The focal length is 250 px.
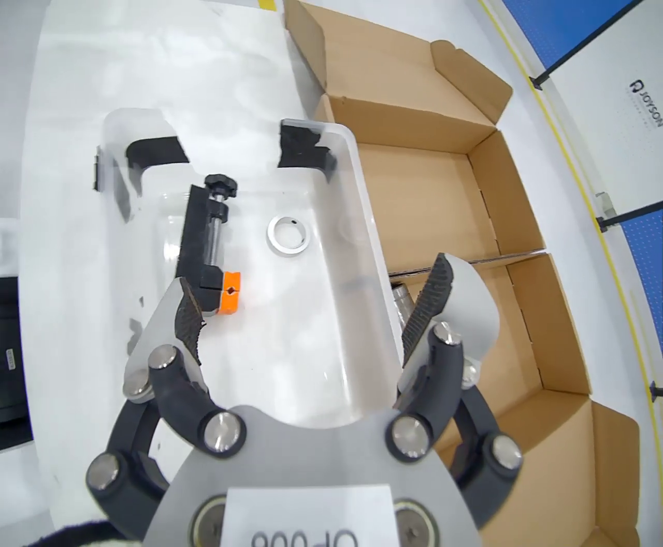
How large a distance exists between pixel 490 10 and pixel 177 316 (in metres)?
3.682

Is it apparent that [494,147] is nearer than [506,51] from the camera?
Yes

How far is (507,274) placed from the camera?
0.393 metres

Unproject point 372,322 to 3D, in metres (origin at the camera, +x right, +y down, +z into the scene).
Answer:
(0.048, 0.054, 0.225)

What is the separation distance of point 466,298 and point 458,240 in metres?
0.337

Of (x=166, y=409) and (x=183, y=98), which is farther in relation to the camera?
(x=183, y=98)

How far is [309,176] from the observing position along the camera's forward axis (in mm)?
315

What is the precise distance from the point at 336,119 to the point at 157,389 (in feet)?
1.072

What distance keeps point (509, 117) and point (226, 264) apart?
7.625ft

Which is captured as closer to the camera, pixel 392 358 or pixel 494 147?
pixel 392 358

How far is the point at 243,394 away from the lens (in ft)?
0.765

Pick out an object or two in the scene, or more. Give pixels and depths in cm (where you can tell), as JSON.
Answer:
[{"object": "silver ring", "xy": [286, 236]}, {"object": "orange block", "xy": [231, 301], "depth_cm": 20.0}, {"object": "grey metal cylinder", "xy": [400, 301]}]

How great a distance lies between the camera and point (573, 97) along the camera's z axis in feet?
6.183

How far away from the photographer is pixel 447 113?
348mm

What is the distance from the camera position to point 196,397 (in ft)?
0.224

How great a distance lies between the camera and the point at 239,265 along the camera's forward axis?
10.31 inches

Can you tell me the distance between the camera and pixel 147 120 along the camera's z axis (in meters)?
0.184

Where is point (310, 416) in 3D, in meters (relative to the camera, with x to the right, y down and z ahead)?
(-0.009, 0.153, 0.245)
